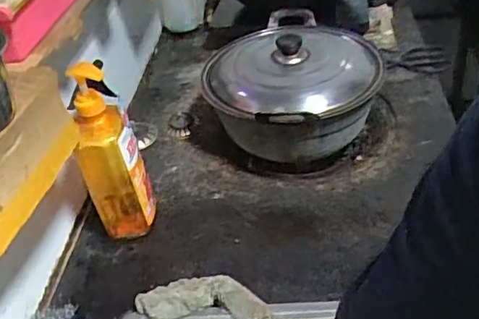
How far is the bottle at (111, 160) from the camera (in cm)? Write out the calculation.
Endpoints: (77, 63), (138, 237)
Actual size ≈ 25.6 cm
Size in the image = √((138 - 77)² + (237 - 63)²) = 184 px
Focal length ≈ 540 px
Distance from the camera = focal length × actual size / size in the image = 540 × 25.6 / 184 = 75.1 cm
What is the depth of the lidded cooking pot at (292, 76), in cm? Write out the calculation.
Endpoints: (200, 81), (382, 81)
Actual size ≈ 31.9 cm
Size in the image = 382 - 200 = 182 px
Distance from the camera = focal length × actual size / size in the image = 540 × 31.9 / 182 = 94.6 cm
